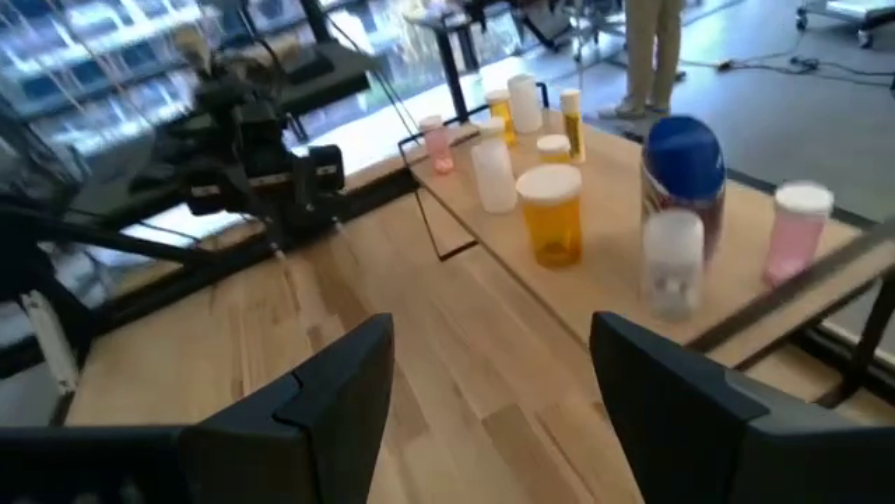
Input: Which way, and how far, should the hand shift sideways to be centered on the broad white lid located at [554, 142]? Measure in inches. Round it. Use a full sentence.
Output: Relative to the jaws, the side-to-side position of the broad white lid located at [554, 142] is 3 inches right.
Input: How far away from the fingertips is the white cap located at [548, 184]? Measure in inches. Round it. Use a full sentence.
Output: Distance from the claw tips to the white cap located at [548, 184] is estimated at 9 inches.
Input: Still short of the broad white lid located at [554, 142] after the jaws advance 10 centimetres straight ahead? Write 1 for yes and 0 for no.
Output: 1
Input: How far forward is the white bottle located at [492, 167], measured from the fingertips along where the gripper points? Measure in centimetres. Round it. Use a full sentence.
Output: The white bottle located at [492, 167] lies ahead of the gripper tips, along the gripper axis, by 30 centimetres.
